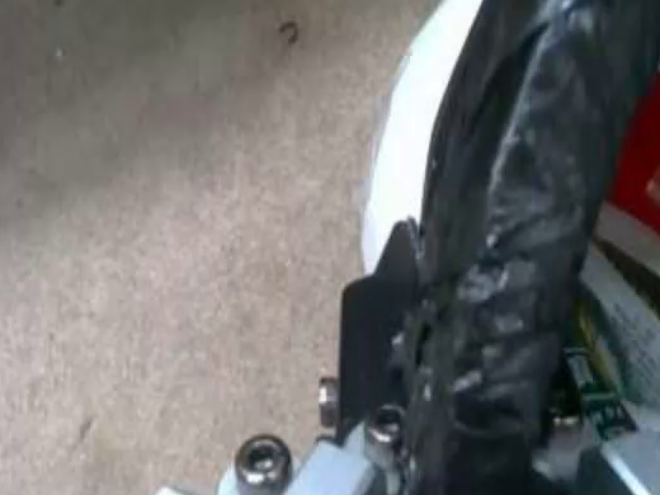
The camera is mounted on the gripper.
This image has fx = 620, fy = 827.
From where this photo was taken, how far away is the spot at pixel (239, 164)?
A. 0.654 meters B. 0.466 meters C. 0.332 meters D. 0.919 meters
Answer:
B
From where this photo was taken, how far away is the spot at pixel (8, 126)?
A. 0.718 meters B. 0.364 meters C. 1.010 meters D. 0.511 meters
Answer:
D
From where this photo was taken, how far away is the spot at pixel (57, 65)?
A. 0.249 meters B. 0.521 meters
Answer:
B
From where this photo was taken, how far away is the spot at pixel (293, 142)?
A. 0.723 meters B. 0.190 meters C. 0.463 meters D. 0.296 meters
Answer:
C
